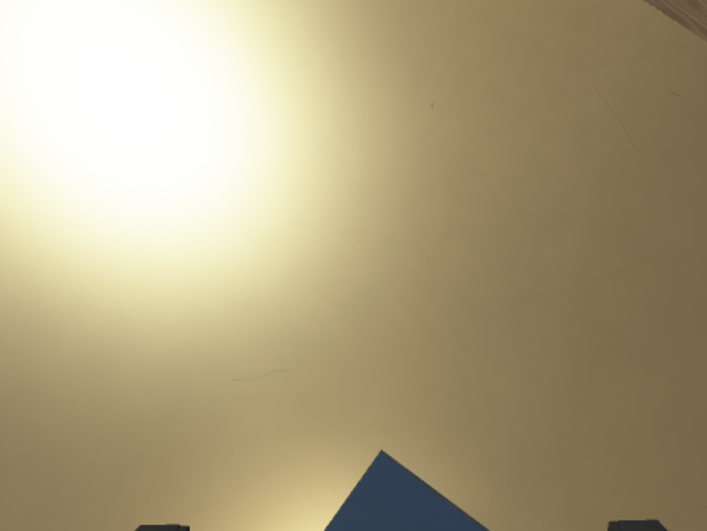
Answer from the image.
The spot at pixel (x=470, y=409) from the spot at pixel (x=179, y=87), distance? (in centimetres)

21.2 cm.

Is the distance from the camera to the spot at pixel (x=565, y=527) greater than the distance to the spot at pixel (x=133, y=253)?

No.

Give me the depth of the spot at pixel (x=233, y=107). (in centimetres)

30.0 cm.

